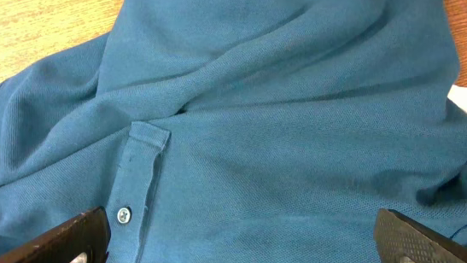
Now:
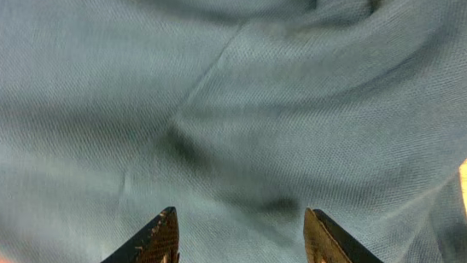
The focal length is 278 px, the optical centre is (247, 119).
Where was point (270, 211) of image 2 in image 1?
out of view
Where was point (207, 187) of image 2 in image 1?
out of view
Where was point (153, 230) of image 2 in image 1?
on the gripper
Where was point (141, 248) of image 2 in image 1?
on the gripper
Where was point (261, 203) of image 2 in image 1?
out of view
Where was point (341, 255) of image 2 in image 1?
on the gripper
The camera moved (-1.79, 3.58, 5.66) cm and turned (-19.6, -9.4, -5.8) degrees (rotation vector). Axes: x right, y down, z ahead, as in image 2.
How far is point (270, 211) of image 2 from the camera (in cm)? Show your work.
In image 1: out of view, so can't triangulate
Depth by eye ≈ 17.5 cm
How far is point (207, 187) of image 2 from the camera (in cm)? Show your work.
In image 1: out of view, so can't triangulate
Depth by eye ≈ 18.1 cm
